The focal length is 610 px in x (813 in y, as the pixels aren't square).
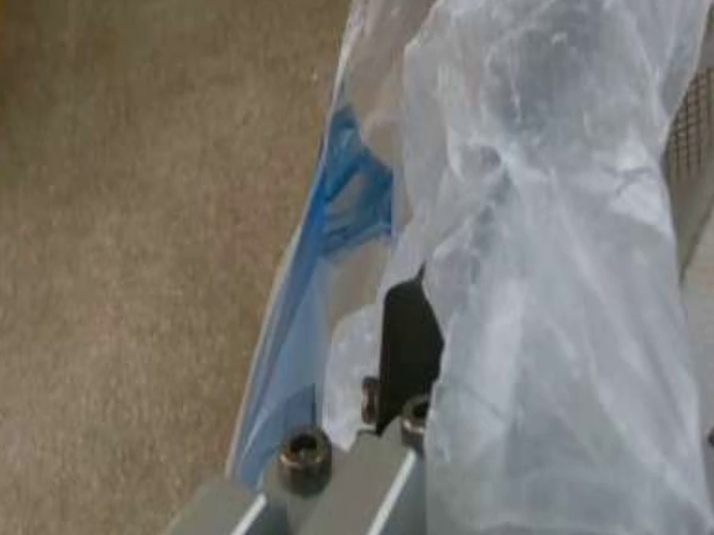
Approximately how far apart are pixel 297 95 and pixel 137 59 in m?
0.179

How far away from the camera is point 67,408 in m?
0.479

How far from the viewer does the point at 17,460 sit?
46.6cm

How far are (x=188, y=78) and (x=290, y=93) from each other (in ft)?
0.350

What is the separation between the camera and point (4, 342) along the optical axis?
0.513 meters

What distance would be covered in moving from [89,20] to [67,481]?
395mm

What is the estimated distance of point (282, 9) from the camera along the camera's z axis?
64.2cm

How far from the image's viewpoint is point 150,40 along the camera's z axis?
652 mm

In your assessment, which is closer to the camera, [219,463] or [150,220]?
[219,463]

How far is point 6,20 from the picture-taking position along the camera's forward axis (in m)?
0.702

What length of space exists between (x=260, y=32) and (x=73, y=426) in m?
0.332

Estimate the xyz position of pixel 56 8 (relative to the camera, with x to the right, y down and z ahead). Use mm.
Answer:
(-324, -213, 698)

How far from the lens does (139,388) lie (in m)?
0.476

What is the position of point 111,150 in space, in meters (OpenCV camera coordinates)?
(-0.225, -0.082, 0.590)

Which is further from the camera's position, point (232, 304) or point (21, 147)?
point (21, 147)

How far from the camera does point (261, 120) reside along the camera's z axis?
57.6 centimetres

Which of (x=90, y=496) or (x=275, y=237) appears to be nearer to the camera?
(x=90, y=496)

